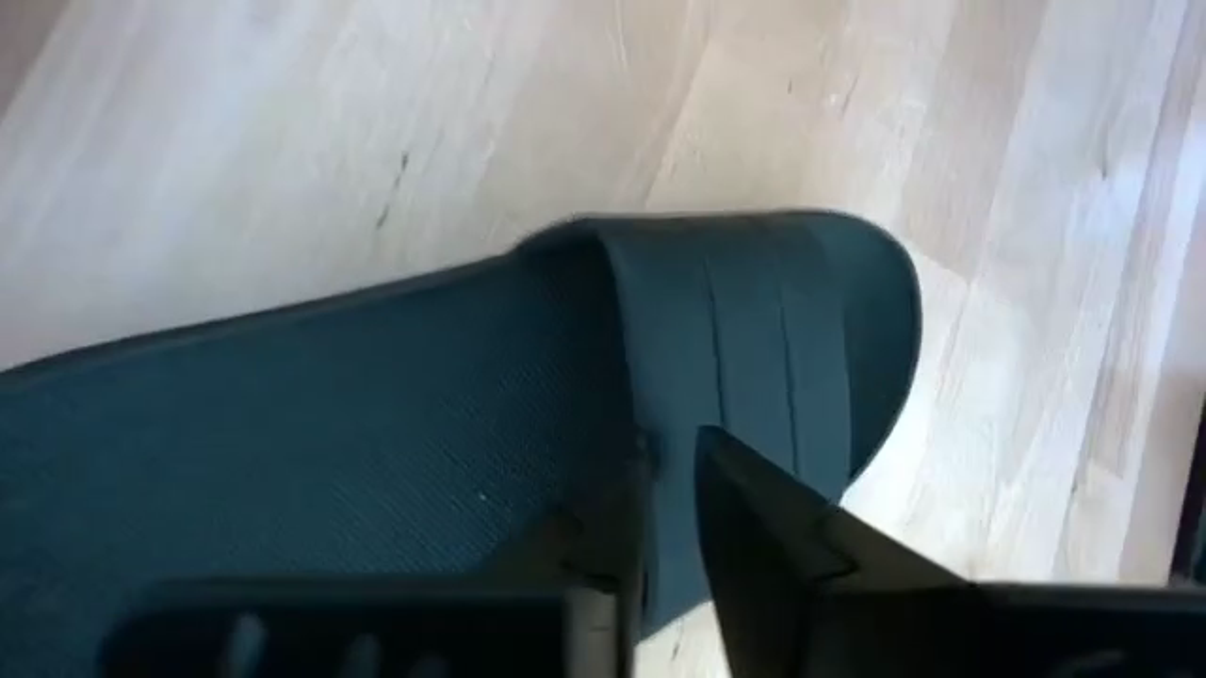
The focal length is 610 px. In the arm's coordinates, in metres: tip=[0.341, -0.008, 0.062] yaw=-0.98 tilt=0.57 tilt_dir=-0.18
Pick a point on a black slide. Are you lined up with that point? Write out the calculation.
Black slide: pixel (345, 434)
Spot straight below the gripper: (569, 430)
Gap right in the image ≈ -0.052 m
Gap up in the image ≈ 0.000 m
Image right, in the arm's axes = (cos(yaw), sin(yaw)) = (cos(-0.98), sin(-0.98)) = (0.557, -0.830)
Image up, in the arm's axes = (-sin(yaw), cos(yaw)) = (0.830, 0.557)
Move = gap right · image right + gap up · image up = -0.052 · (0.557, -0.830) + 0.000 · (0.830, 0.557) = (-0.029, 0.043) m
New position = tip + move = (0.341, -0.008) + (-0.029, 0.043) = (0.312, 0.035) m
Distance to move = √((-0.029)² + 0.043²) = 0.052 m
Lined up (within 0.02 m)? 0.052 ≥ 0.02, so no
